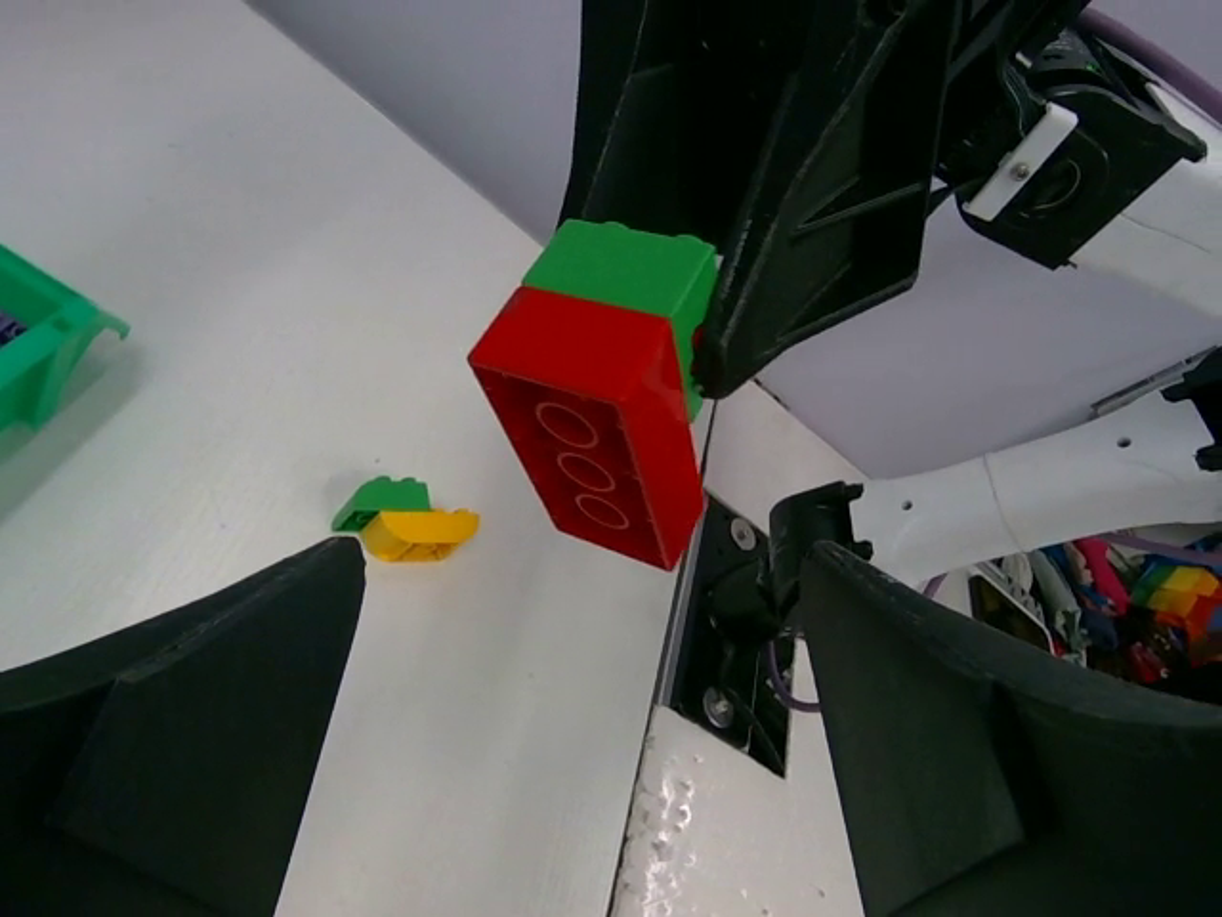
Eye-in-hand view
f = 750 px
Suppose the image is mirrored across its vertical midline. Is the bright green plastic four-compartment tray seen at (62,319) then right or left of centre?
right

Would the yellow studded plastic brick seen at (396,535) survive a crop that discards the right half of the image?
yes

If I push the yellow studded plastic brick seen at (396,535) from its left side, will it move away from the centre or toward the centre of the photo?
toward the centre

